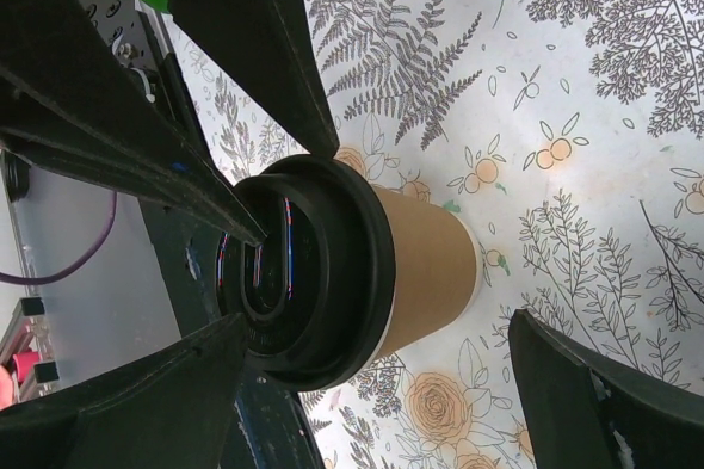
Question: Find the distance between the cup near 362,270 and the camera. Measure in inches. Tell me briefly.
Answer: The camera depth at the cup near 362,270 is 6.1 inches.

